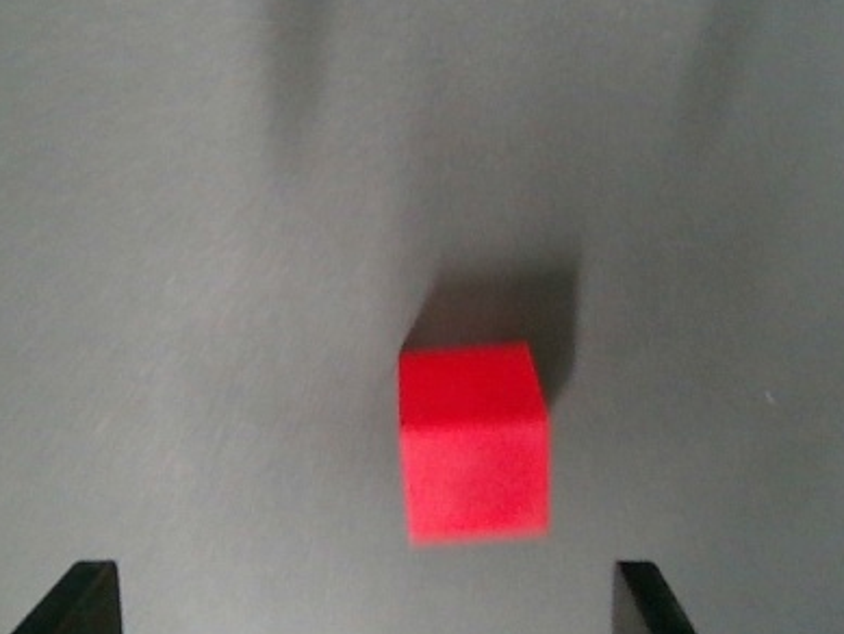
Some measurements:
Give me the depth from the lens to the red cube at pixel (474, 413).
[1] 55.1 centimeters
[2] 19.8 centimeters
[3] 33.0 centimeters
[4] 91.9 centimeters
[2]
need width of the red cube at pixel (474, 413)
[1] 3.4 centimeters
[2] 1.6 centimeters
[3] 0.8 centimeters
[1]
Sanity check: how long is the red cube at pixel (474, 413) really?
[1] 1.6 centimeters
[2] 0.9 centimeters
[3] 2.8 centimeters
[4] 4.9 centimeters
[4]
